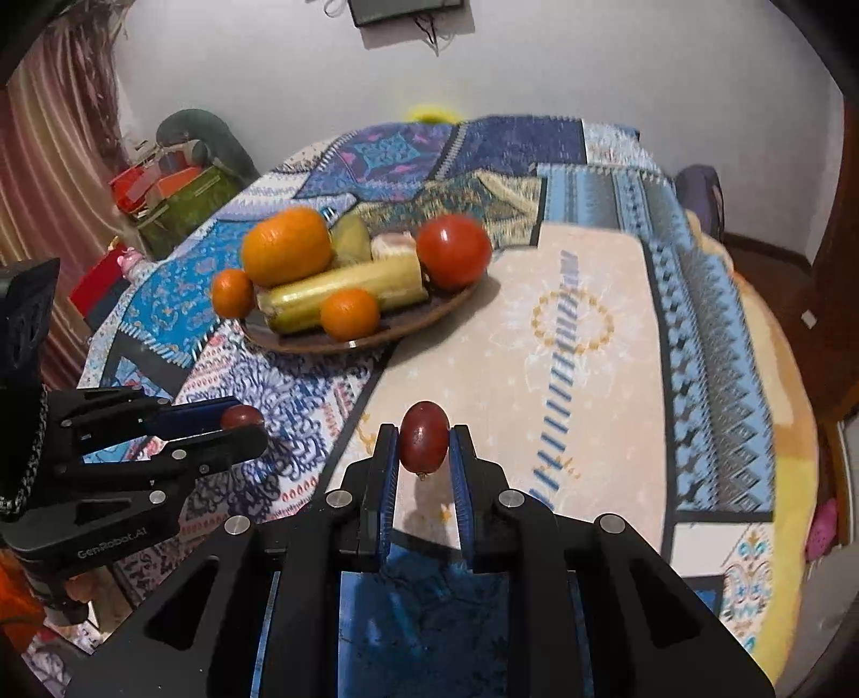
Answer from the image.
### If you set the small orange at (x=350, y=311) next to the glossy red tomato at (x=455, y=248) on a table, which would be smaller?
small orange

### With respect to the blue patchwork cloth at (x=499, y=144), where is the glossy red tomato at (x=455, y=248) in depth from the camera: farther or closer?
closer

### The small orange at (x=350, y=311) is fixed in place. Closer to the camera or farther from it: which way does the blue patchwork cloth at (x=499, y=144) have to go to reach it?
closer

